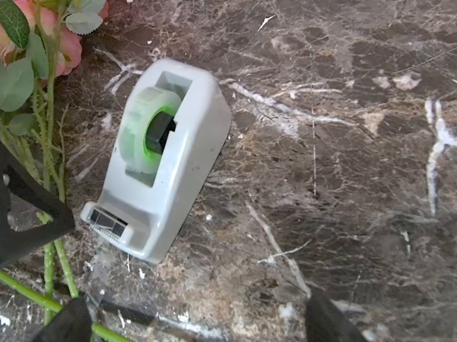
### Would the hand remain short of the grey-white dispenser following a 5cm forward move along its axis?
Yes

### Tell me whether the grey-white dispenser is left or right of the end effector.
Left

